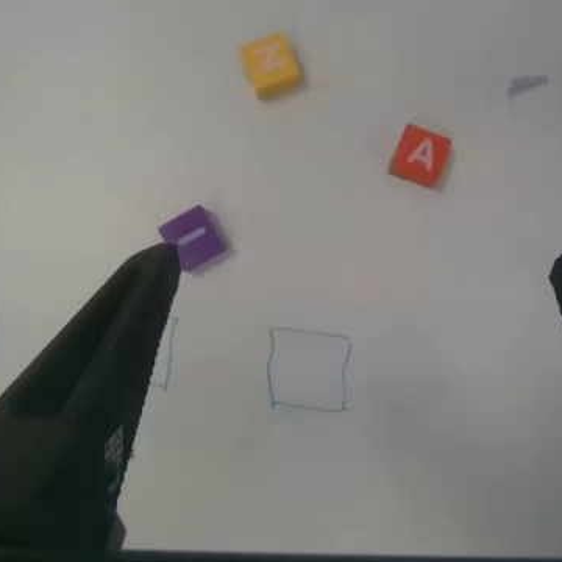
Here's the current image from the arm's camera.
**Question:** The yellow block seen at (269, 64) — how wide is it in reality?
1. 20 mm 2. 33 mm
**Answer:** 2. 33 mm

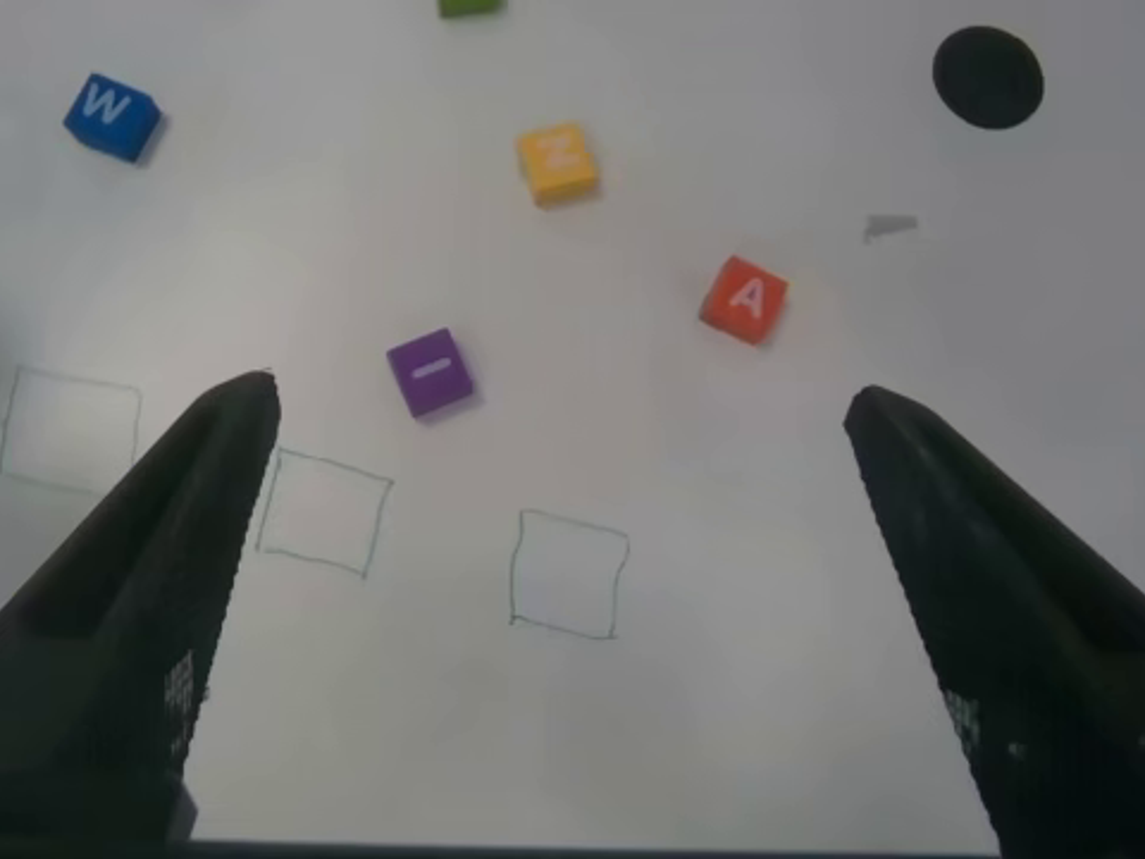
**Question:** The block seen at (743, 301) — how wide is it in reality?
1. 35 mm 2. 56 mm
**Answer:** 1. 35 mm

